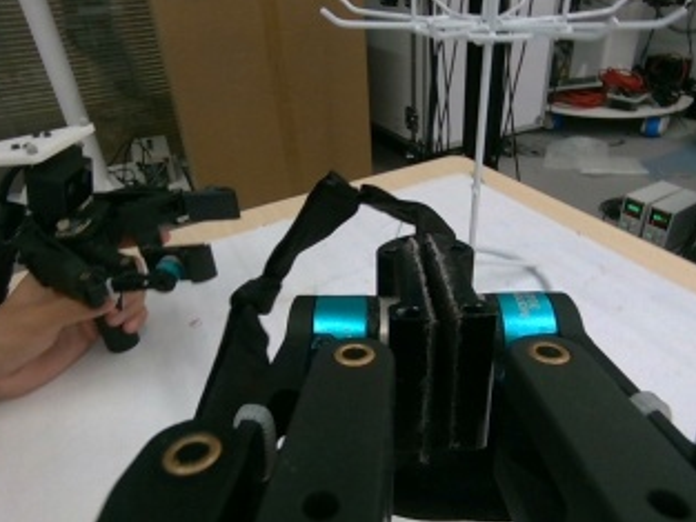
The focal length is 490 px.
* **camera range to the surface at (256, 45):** 1.6m
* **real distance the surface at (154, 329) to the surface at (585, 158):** 2.4m
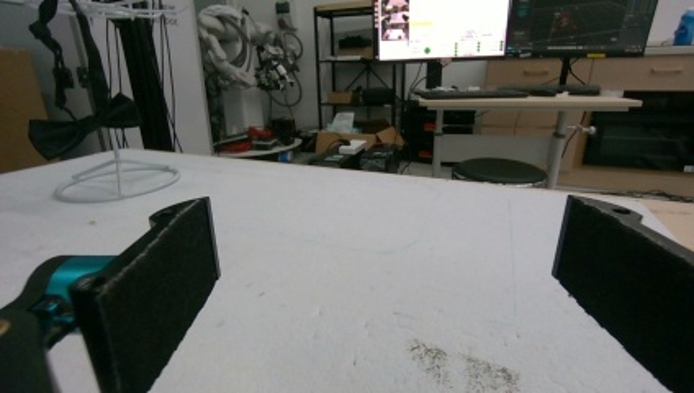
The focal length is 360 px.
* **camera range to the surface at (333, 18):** 3.3m
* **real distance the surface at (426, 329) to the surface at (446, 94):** 1.5m
